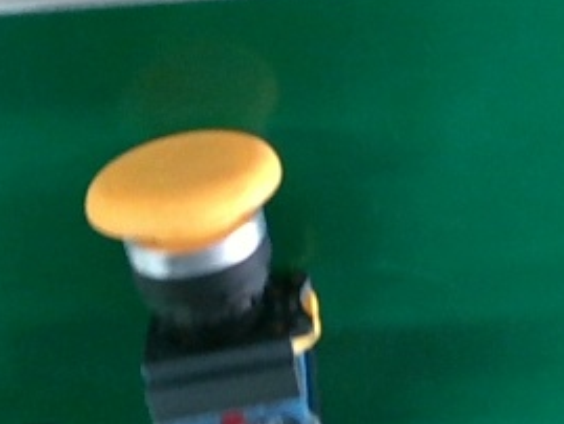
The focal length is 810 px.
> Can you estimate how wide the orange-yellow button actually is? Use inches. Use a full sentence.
The breadth of the orange-yellow button is about 1.5 in.
